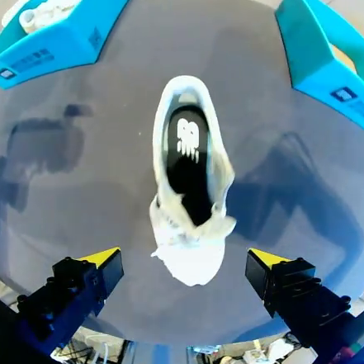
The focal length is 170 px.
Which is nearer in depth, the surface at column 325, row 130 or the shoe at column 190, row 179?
The shoe at column 190, row 179 is nearer the lens.
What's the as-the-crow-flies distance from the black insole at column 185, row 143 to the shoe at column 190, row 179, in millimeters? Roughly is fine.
Approximately 49 mm.
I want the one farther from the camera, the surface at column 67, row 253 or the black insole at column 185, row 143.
The surface at column 67, row 253, I'd say.
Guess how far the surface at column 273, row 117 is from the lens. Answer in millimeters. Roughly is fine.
It's 275 mm away.
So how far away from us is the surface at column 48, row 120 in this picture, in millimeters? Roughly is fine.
Roughly 263 mm from the viewpoint.
